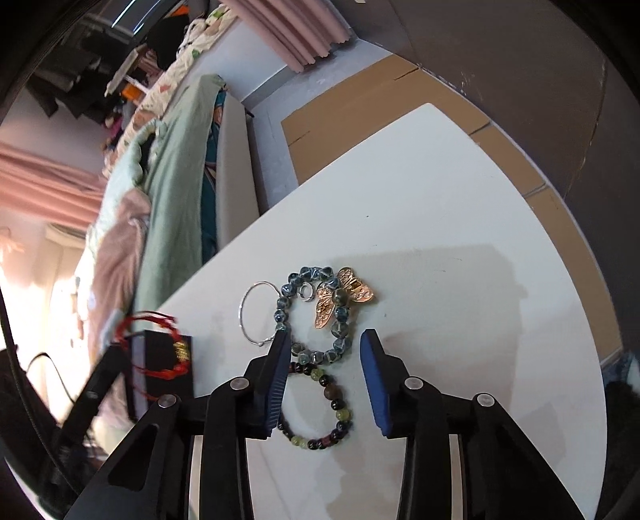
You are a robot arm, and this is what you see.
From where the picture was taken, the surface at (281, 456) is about 15.1cm away.
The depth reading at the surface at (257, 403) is 7.1cm.
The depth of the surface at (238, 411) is 6.7cm.
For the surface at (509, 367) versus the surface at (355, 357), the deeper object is the surface at (355, 357).
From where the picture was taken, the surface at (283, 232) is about 19.8cm away.
